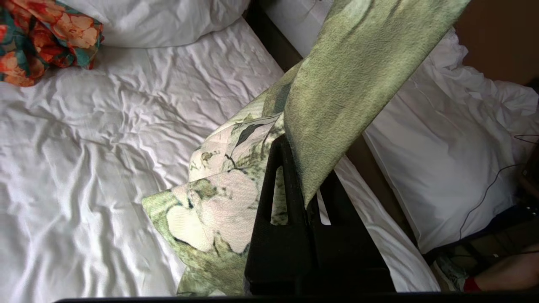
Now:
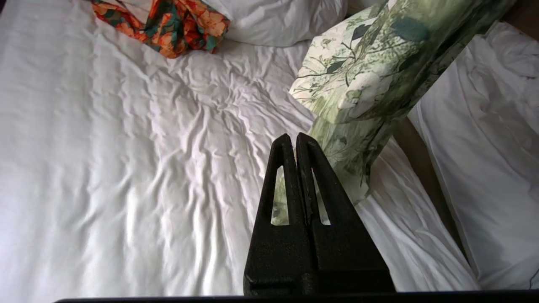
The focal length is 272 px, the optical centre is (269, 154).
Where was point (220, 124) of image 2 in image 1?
[114, 165]
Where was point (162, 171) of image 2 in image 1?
[36, 258]
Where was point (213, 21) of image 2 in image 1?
[79, 28]
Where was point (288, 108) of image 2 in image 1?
[202, 122]
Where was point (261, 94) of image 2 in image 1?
[166, 111]
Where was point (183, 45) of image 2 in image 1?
[41, 65]
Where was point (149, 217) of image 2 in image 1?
out of view
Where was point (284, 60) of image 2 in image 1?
[188, 61]
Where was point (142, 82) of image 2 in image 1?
out of view
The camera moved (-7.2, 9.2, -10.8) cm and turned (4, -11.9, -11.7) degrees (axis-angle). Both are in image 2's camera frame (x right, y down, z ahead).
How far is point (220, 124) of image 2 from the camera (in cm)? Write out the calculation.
In image 1: (114, 165)
Lens distortion: small
Corrected for the turn = (114, 165) rotated by (-4, 11.9, 11.7) degrees = (180, 159)
Disparity in x = 180 - 220 = -40 px
Pixels from centre = 180 - 269 = -89 px
Depth = (focal length * move right - pixels from centre * move ahead) / disparity = (272 * (-7.2) - (-89) * (-10.8)) / (-40) = (-1958.4 - 961.2) / (-40) = -2919.6 / (-40) = 73.0 cm
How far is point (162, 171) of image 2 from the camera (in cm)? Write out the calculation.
In image 1: (36, 258)
Lens distortion: small
Corrected for the turn = (36, 258) rotated by (-4, 11.9, 11.7) degrees = (101, 225)
Disparity in x = 101 - 162 = -61 px
Pixels from centre = 101 - 269 = -168 px
Depth = (focal length * move right - pixels from centre * move ahead) / disparity = (272 * (-7.2) - (-168) * (-10.8)) / (-61) = (-1958.4 - 1814.4) / (-61) = -3772.8 / (-61) = 61.8 cm
